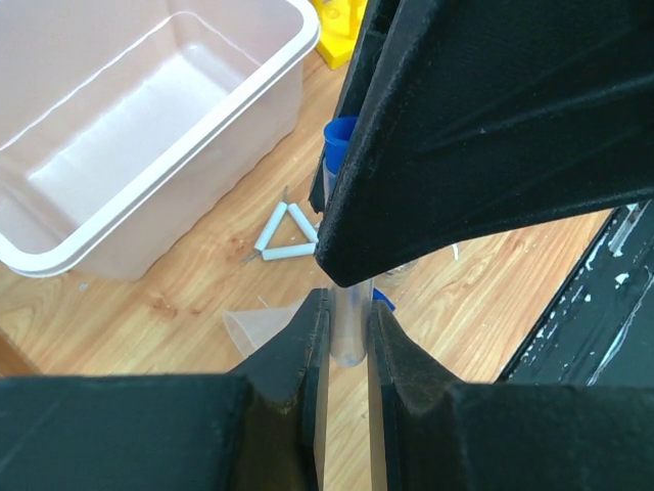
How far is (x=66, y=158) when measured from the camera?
18.50 inches

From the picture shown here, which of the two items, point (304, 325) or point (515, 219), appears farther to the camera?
point (304, 325)

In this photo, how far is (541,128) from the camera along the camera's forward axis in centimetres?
7.6

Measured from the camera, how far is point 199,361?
1.343 ft

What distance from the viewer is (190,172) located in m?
0.35

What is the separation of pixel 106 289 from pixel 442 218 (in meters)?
0.42

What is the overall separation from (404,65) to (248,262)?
387 mm

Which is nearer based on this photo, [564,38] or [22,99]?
[564,38]

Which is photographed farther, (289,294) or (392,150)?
(289,294)

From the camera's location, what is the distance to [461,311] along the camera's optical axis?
1.385 feet

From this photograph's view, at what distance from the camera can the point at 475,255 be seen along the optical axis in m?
0.44

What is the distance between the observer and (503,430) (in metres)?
0.03

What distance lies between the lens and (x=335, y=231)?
0.09m

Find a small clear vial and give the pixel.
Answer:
(348, 343)

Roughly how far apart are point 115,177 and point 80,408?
1.577ft

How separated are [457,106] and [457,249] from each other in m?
0.39

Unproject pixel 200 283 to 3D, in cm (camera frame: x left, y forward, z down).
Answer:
(12.1, 43.2, 3.7)

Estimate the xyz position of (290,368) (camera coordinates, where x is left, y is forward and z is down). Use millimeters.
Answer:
(7, 84, 23)
